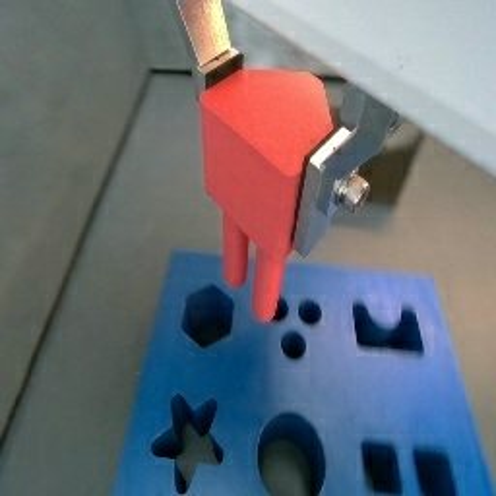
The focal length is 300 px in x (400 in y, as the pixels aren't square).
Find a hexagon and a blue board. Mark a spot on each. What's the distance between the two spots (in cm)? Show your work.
Hexagon: at (208, 318), depth ≈ 27.7 cm
Blue board: at (357, 369), depth ≈ 21.9 cm
Gap in the image plane ≈ 11.6 cm
Depth gap = 27.7 − 21.9 = 5.8 cm
Straight-line distance = √(gap in the image plane² + depth gap²) = √(11.6² + 5.8²) = 13.0 cm
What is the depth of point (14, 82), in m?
0.33
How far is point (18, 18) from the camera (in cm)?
34.9
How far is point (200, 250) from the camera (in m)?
0.34
